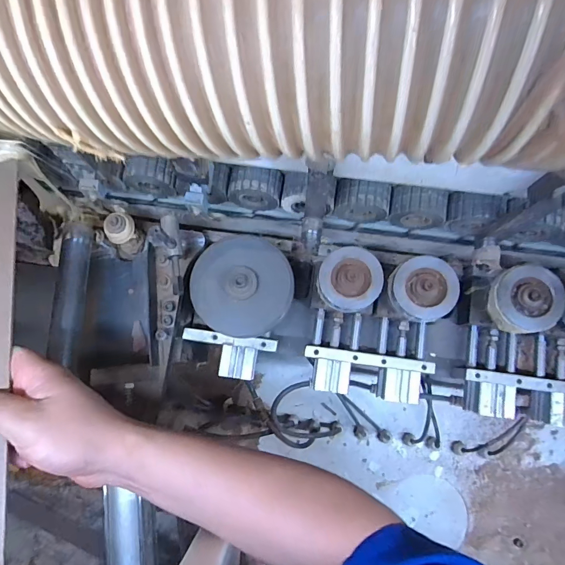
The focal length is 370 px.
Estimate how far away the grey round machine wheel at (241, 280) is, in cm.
43.1
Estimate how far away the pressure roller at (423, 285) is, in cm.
42.5
